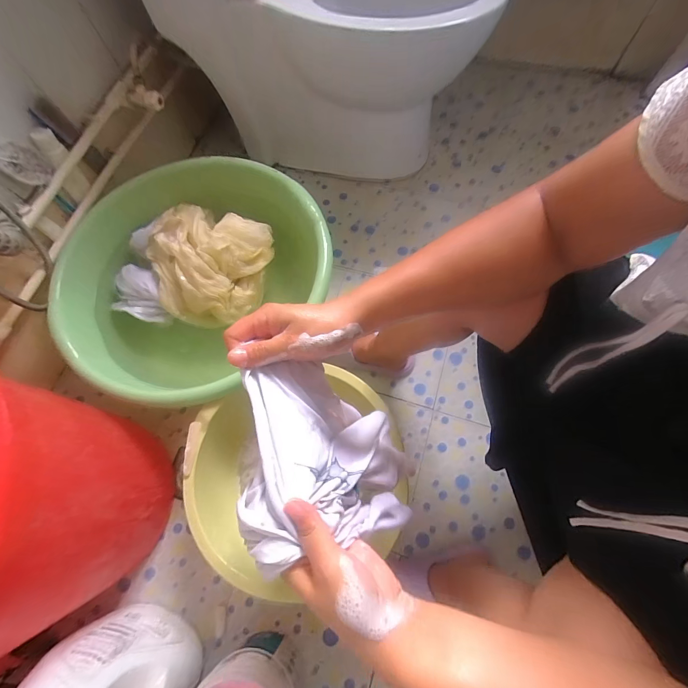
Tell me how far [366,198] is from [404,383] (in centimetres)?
54.7

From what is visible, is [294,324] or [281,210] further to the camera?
[281,210]

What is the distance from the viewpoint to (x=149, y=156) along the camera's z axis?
1123 millimetres

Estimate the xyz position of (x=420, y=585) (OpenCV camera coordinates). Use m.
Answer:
(0.142, 0.452, 0.635)

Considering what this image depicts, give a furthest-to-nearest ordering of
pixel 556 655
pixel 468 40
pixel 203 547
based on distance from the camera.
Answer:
pixel 468 40, pixel 203 547, pixel 556 655

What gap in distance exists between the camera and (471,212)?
98.4cm

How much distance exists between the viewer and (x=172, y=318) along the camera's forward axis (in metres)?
0.757

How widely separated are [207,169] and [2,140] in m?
0.349

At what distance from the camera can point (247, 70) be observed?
2.689ft

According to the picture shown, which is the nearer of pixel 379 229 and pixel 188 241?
pixel 188 241

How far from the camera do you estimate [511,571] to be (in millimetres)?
651

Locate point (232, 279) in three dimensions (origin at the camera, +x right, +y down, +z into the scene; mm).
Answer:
(-247, -143, 749)

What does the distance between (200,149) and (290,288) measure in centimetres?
60.2

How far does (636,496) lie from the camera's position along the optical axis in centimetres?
38.4

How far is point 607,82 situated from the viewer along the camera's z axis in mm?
1038

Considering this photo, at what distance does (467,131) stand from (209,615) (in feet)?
4.496

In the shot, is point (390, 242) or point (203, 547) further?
point (390, 242)

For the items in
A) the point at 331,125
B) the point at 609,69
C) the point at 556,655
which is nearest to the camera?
the point at 556,655

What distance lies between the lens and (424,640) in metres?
0.232

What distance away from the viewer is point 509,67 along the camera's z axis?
39.64 inches

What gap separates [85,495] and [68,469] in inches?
2.07

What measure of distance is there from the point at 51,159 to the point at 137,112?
0.218 meters

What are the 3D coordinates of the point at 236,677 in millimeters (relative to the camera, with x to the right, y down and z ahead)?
(-153, 477, 486)
